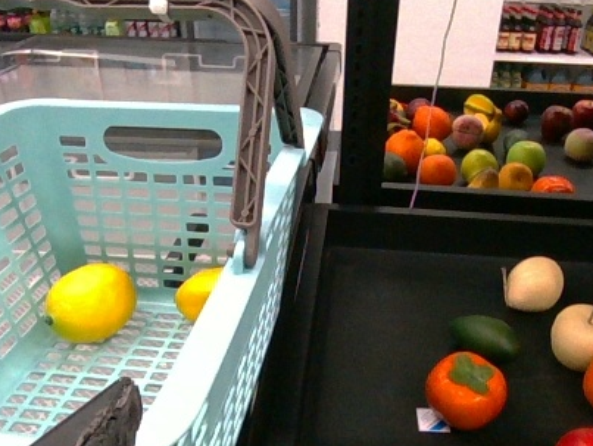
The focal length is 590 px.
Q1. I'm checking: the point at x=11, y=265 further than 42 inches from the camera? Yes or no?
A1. no

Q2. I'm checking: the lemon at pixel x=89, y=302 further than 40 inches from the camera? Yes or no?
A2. no

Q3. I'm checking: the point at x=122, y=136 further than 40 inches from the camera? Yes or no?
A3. no

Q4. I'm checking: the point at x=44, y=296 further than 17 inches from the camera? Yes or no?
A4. yes

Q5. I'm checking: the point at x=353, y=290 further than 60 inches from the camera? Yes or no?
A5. no

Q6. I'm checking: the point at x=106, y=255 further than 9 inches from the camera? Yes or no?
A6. yes

